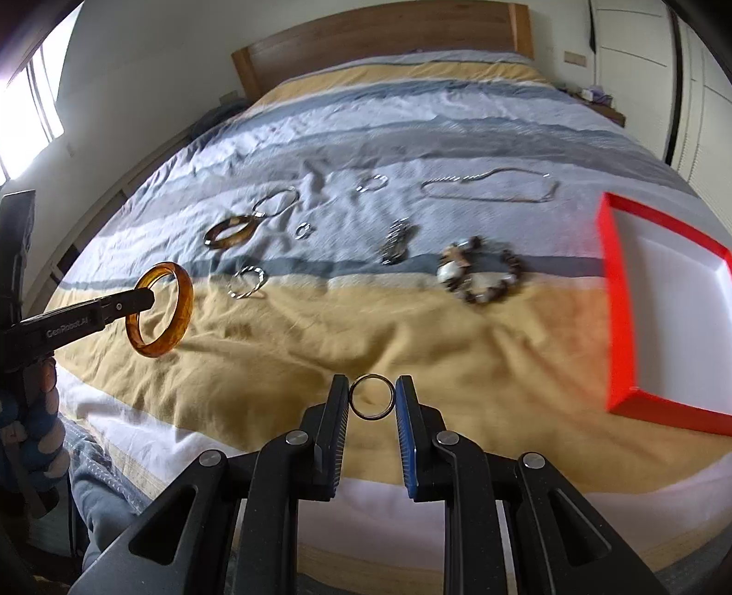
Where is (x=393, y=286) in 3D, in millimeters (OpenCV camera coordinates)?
(22, -9, 224)

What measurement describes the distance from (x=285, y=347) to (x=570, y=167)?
40.8 cm

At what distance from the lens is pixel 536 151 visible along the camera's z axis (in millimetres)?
324

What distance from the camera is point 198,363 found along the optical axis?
206 mm

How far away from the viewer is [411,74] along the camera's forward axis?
0.985 m

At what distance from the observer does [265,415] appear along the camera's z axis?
16.9 cm

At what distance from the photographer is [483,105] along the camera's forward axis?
1.812 ft

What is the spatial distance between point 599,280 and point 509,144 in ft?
0.917

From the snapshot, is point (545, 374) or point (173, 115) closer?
point (545, 374)

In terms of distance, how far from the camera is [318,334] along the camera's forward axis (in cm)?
20.8

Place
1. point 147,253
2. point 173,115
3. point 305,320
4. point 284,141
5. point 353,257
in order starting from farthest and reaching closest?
point 173,115 > point 284,141 > point 147,253 > point 353,257 > point 305,320

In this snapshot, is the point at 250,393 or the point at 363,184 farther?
the point at 363,184

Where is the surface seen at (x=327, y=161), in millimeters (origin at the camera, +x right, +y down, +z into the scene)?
(-62, -218, 418)

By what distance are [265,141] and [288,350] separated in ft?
2.208

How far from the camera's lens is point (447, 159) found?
0.343 m

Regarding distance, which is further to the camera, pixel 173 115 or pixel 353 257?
pixel 173 115

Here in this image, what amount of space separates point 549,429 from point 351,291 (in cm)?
17.5

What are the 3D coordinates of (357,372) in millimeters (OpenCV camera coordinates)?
(-5, 50, 184)

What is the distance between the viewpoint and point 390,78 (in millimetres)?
999

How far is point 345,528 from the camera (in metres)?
0.114

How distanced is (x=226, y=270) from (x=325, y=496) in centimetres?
27.6

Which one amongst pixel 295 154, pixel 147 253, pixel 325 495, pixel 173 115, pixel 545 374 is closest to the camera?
pixel 325 495

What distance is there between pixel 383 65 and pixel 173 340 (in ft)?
4.827
